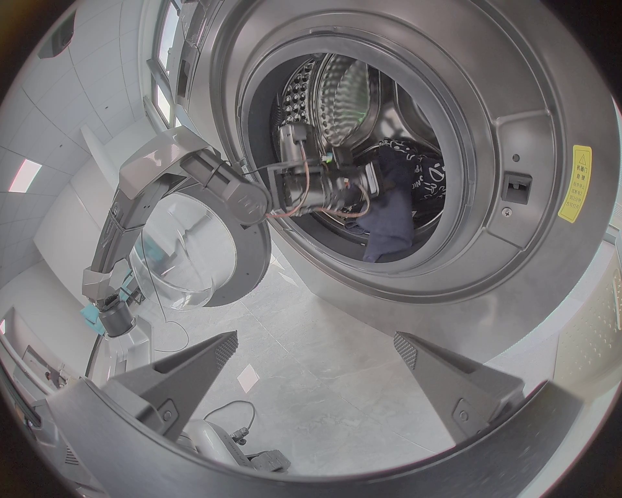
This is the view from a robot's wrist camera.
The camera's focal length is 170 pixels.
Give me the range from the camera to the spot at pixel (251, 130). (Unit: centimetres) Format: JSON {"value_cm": 20.7}
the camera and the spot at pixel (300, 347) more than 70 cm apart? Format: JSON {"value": false}
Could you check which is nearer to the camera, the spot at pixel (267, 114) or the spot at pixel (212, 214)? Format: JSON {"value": "spot at pixel (267, 114)"}
